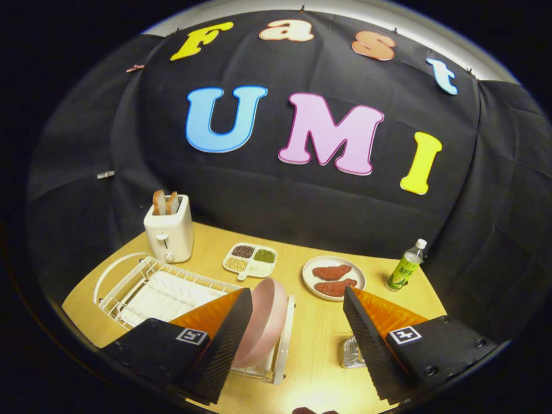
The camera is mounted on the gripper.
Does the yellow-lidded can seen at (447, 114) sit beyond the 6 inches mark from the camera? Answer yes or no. I can't see the yellow-lidded can here.
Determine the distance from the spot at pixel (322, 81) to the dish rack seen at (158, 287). Around 34.2 inches.
